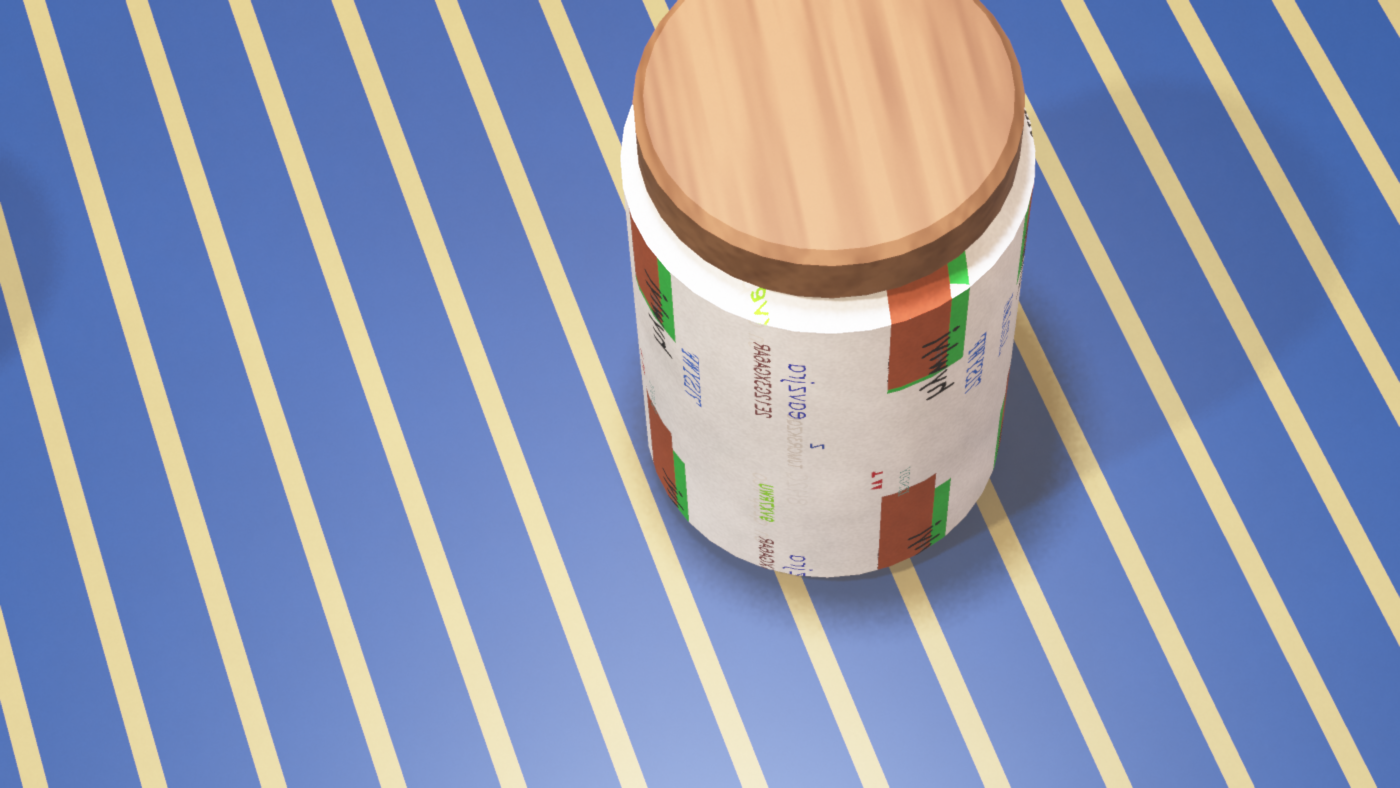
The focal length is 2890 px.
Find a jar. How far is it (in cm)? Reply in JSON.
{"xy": [826, 269], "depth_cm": 50.6}
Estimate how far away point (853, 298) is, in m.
0.517
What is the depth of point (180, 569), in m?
0.620
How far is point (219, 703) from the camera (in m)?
0.605
